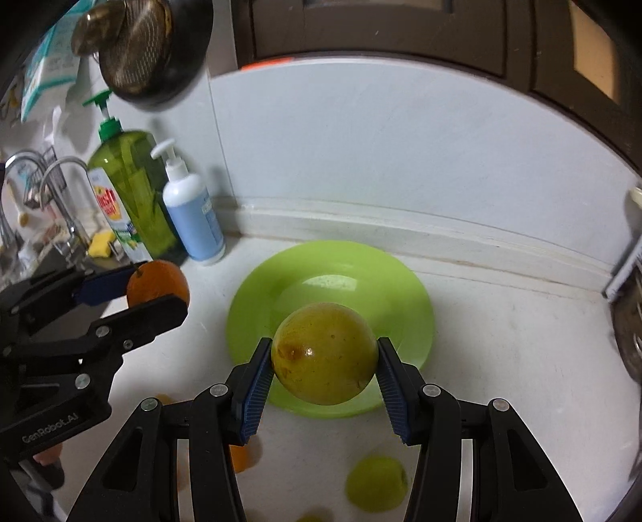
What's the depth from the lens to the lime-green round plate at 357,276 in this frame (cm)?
30.1 cm.

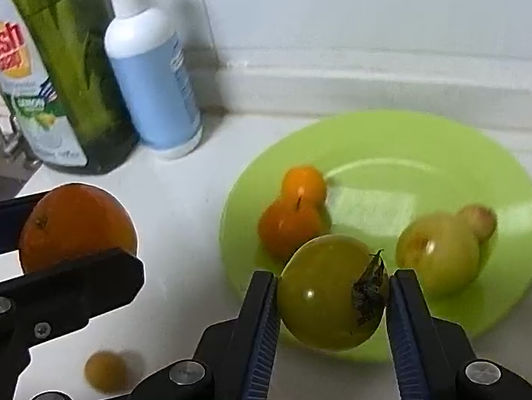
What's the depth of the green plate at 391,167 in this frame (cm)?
36.5 cm.

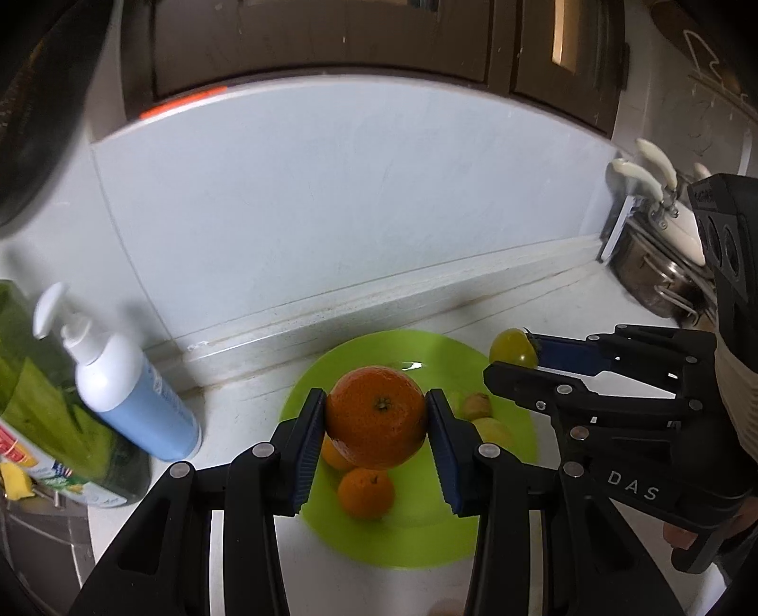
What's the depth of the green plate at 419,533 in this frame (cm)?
17.1 cm.

